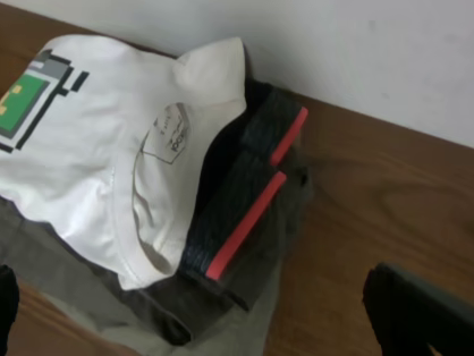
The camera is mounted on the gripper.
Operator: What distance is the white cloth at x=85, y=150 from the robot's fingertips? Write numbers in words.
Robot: Two hundred forty-three millimetres
